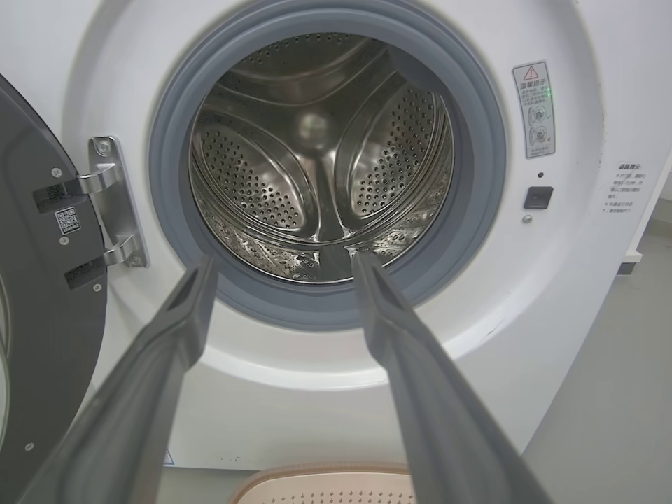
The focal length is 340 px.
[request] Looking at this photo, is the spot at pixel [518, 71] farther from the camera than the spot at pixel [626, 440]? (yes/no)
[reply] No.
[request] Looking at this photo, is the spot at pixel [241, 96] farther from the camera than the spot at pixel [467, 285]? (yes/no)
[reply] Yes.
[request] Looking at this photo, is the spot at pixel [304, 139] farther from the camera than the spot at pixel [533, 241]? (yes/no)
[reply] Yes.
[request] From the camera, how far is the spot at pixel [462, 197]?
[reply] Roughly 36.4 centimeters.
